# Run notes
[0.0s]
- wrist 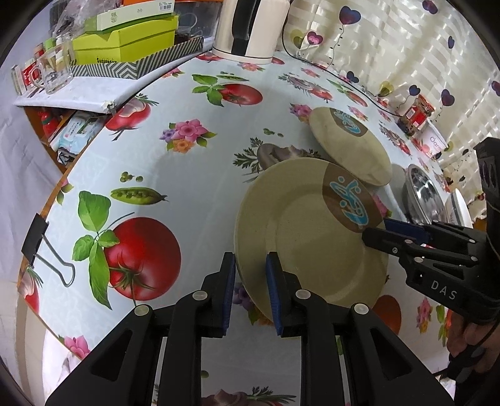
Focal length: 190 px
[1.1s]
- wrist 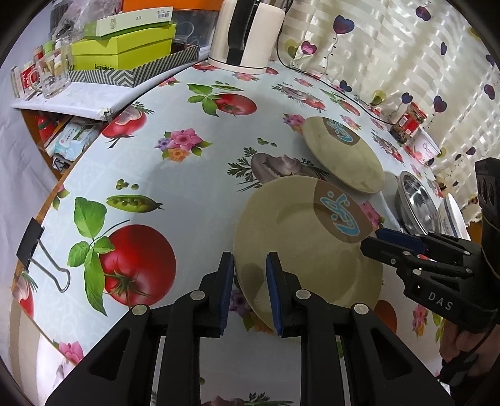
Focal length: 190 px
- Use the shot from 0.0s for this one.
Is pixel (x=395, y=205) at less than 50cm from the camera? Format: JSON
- {"value": true}
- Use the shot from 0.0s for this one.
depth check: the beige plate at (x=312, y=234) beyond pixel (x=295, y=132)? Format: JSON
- {"value": false}
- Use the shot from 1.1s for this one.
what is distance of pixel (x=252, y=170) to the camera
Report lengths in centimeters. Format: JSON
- {"value_cm": 19.7}
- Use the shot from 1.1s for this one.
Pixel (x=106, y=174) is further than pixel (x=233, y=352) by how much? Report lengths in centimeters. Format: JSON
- {"value_cm": 4.3}
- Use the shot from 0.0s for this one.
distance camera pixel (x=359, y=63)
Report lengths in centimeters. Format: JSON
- {"value_cm": 37.5}
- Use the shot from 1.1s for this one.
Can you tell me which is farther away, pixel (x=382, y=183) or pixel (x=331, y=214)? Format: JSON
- {"value": "pixel (x=382, y=183)"}
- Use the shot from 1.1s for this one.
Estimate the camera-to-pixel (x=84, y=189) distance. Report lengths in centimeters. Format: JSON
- {"value_cm": 13.9}
